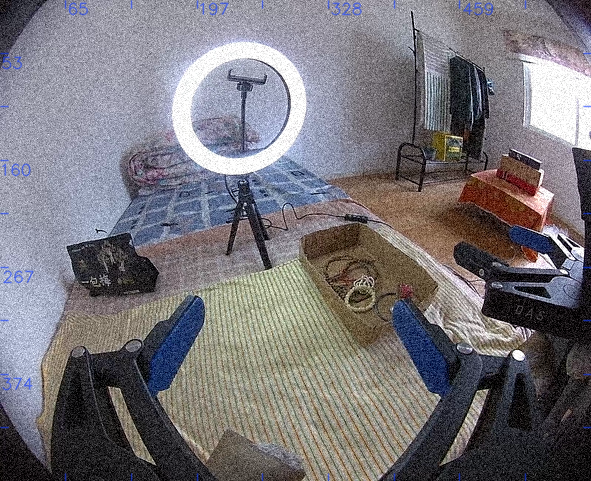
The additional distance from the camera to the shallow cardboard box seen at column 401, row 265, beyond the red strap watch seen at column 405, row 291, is 0.091 metres.
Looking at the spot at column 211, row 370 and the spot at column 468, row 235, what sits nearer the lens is the spot at column 211, row 370.
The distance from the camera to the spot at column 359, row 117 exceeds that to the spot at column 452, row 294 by 1.413 metres.
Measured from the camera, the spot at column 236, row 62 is 0.303 metres away.
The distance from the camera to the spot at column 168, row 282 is 0.461 metres.
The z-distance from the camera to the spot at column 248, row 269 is 0.503 metres.
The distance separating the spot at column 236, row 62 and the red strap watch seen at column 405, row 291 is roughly 0.482 metres.
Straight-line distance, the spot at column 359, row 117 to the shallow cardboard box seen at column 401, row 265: 1.791 metres.
